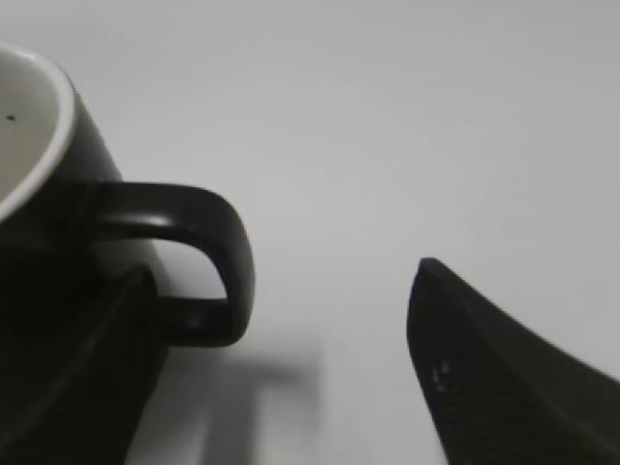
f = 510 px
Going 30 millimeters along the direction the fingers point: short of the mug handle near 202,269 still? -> Yes
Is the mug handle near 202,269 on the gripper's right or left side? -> left
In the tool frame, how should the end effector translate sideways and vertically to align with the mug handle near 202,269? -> Left: 29 millimeters, then down: 23 millimeters
